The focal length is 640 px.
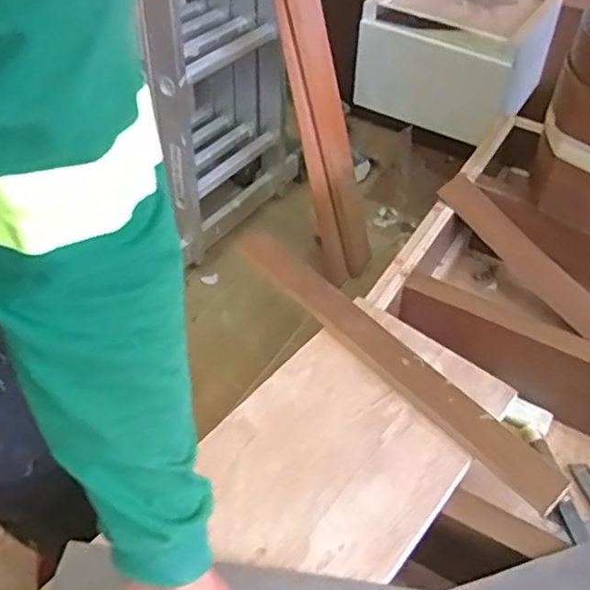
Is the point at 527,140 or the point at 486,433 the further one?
the point at 527,140

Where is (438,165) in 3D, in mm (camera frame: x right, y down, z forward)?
(413, -370, 1781)

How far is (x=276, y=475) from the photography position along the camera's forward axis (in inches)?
28.44

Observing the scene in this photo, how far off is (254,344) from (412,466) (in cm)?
69.9

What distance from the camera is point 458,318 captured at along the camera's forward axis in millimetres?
942

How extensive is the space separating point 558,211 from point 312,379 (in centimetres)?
53.2

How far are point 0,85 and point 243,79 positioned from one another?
4.333ft

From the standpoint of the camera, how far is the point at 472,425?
0.733 m

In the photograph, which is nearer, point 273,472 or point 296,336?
point 273,472

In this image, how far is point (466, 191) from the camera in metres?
1.096

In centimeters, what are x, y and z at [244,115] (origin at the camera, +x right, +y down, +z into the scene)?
(-11.9, -43.5, 154.0)

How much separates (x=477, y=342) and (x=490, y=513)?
0.313 metres

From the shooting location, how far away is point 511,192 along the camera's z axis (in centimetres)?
109.1

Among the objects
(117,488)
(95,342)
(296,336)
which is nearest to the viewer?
(95,342)

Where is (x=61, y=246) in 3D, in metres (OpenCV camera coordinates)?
(-0.114, -0.024, 0.328)

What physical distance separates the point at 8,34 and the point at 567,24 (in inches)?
58.34

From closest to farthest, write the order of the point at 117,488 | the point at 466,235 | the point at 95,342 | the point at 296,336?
the point at 95,342 < the point at 117,488 < the point at 466,235 < the point at 296,336

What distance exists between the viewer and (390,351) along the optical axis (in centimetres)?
80.5

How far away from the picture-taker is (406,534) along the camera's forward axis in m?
0.662

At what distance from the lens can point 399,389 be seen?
78.0 centimetres

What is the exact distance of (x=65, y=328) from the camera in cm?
36.5

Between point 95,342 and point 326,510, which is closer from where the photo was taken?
point 95,342

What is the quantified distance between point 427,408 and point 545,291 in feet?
1.463
